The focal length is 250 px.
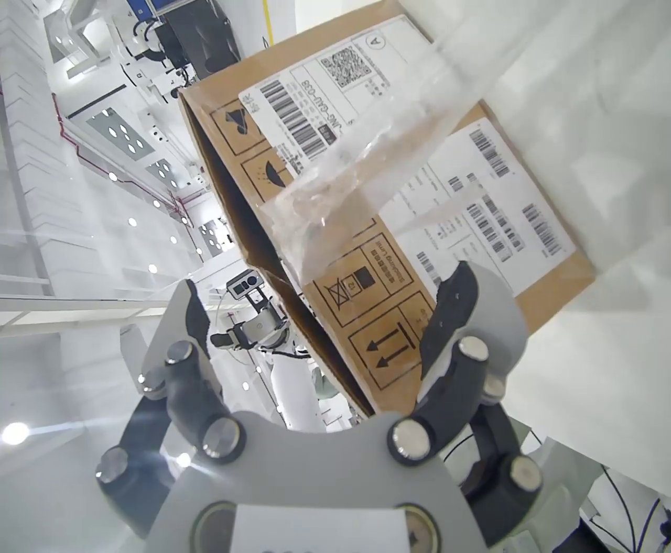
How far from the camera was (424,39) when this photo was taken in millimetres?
153

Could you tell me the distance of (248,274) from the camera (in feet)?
1.523

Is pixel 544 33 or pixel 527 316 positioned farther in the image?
pixel 527 316

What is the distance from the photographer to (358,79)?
0.489 feet

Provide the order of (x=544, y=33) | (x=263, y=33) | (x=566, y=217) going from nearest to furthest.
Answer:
(x=544, y=33)
(x=566, y=217)
(x=263, y=33)

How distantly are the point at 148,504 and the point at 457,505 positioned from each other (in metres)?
0.067

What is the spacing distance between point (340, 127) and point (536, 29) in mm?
104

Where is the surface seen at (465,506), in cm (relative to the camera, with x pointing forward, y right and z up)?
(4.5, 2.8, -4.7)

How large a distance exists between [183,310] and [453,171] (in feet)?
0.524

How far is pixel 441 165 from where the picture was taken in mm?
145

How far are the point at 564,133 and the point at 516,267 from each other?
7.3cm

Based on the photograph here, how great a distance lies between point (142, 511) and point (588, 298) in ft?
0.779

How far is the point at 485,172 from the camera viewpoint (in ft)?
0.479

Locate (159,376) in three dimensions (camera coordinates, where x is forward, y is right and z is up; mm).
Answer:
(80, -54, -36)

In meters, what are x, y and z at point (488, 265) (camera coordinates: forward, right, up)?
(0.141, 0.094, 0.001)

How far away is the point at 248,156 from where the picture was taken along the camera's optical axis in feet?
0.465

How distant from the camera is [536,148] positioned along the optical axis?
13.0 cm

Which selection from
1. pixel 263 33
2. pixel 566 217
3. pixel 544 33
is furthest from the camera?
pixel 263 33

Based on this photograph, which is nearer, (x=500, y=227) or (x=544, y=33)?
(x=544, y=33)

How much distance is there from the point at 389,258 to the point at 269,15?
2536mm

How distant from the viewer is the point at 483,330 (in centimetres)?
7.6

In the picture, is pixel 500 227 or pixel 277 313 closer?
pixel 500 227

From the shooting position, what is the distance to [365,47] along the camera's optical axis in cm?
15.2
